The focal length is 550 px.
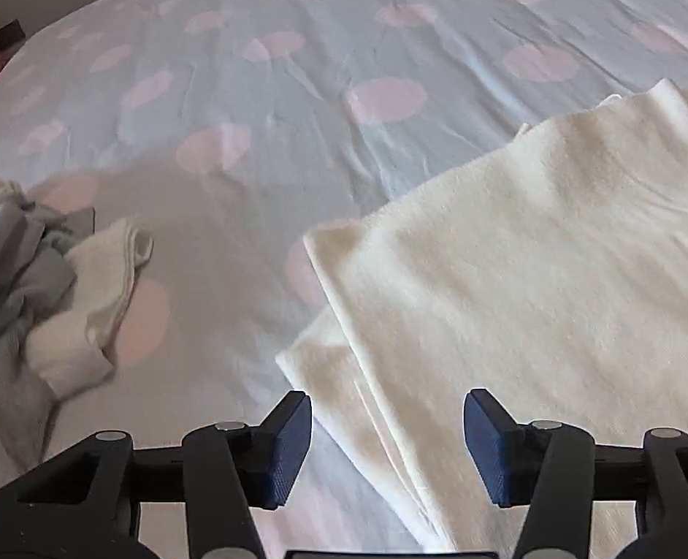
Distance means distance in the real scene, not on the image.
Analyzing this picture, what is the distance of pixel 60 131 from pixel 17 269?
305 mm

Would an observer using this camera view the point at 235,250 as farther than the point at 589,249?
Yes

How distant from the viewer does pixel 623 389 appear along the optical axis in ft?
0.737

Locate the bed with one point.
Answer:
[388,27]

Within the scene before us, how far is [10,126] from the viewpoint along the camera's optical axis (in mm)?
636

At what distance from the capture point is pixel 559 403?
0.228 meters

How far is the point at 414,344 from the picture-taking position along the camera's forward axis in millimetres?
270

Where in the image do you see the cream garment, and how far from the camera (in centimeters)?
(644, 283), 25.8 centimeters

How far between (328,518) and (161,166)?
33.2 cm

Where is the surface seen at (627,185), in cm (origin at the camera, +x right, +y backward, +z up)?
(18.0, -30.9, 6.0)

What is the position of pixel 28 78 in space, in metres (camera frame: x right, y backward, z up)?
(-0.549, -0.772, 0.337)

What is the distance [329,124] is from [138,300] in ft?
0.670

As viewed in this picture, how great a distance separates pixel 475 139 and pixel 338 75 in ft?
0.546

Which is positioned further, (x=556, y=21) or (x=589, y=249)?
(x=556, y=21)

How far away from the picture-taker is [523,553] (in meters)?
0.060

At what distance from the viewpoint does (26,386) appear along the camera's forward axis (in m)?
0.291

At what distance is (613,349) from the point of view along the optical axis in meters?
0.239

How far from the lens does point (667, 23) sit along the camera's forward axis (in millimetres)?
447

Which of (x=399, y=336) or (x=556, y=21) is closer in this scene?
(x=399, y=336)
